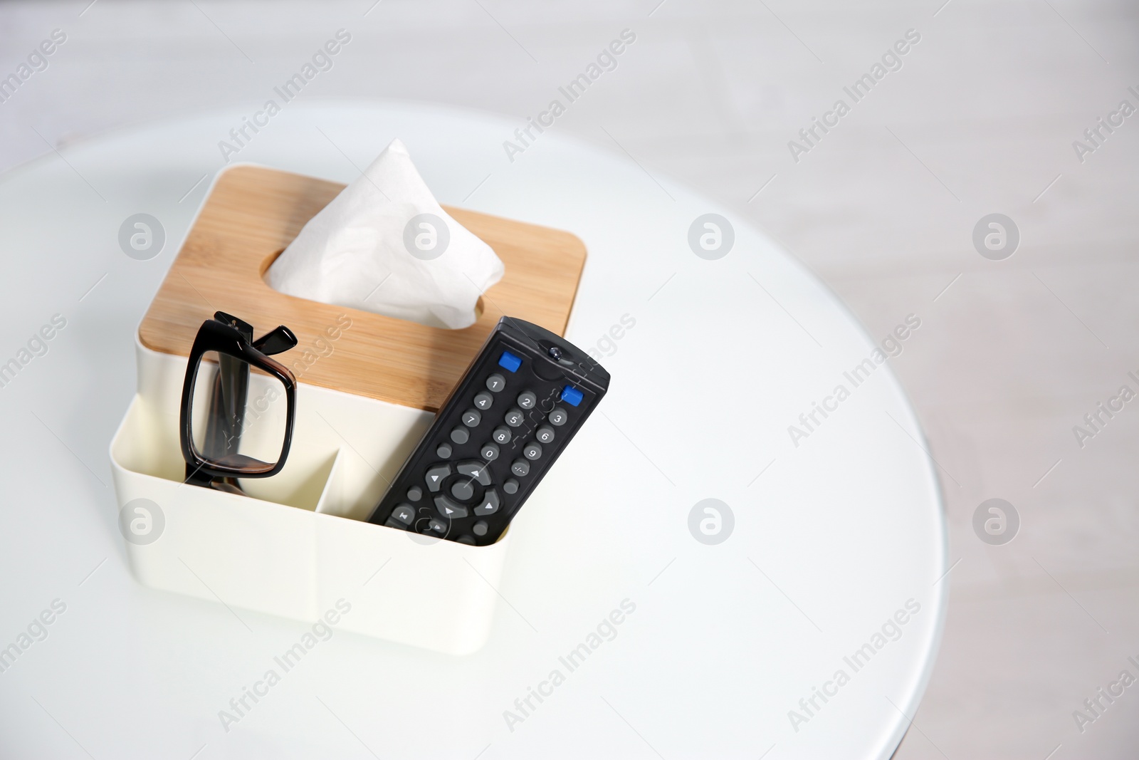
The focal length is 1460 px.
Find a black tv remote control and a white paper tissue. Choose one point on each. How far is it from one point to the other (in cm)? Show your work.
Black tv remote control: at (495, 435), depth ~ 61.2 cm
White paper tissue: at (389, 250), depth ~ 66.9 cm
Difference across the image ~ 9.7 cm
Depth difference = 66.9 - 61.2 = 5.7 cm
Straight-line distance = sqrt(difference across the image**2 + depth difference**2) = sqrt(9.7**2 + 5.7**2) = 11.3 cm
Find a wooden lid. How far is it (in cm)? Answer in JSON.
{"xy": [320, 327], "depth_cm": 65.3}
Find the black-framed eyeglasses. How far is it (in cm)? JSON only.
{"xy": [236, 404], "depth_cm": 62.1}
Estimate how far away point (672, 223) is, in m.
0.843
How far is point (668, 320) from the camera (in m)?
0.791
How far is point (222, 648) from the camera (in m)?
0.629
